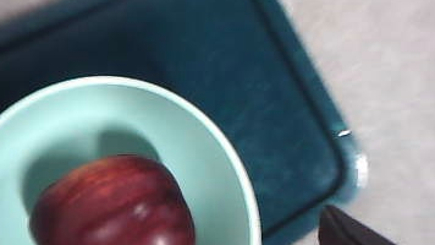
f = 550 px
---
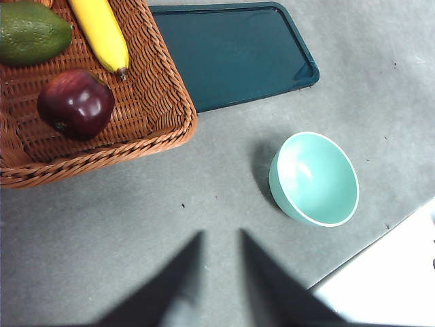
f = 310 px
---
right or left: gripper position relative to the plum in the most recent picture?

Right.

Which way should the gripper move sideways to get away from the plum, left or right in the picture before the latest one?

Right.

